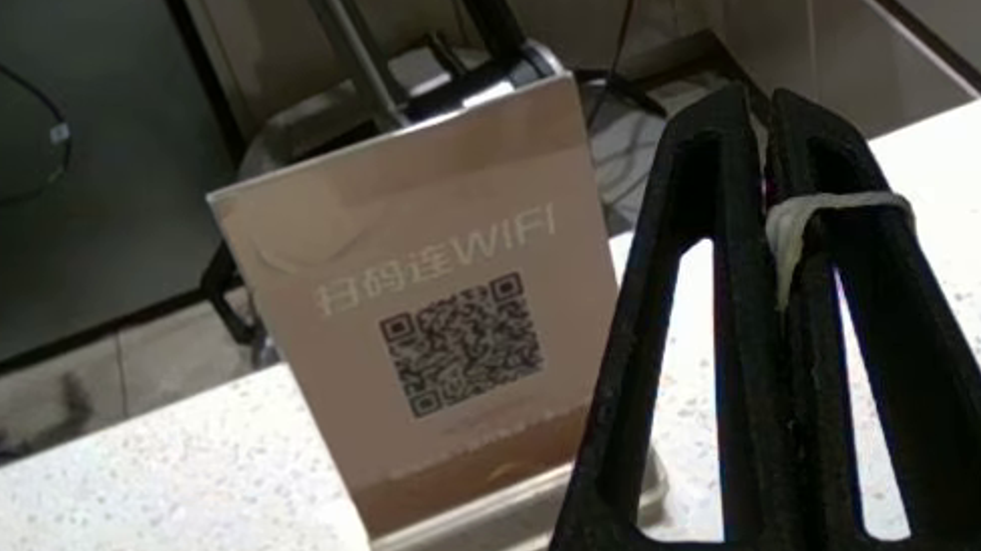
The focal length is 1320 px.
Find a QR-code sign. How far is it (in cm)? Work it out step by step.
Location: (461, 344)
Opposite edges: (396, 370), (532, 320)
Apparent size = √((532 - 396)² + (370 - 320)²) = 145 px
Real size ≈ 4.4 cm
Distance from the camera = focal length · real size / apparent size = 1320 · 4.4 / 145 = 40.1 cm
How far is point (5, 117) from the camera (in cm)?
155.3
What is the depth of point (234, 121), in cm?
169.8
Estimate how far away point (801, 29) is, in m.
1.621
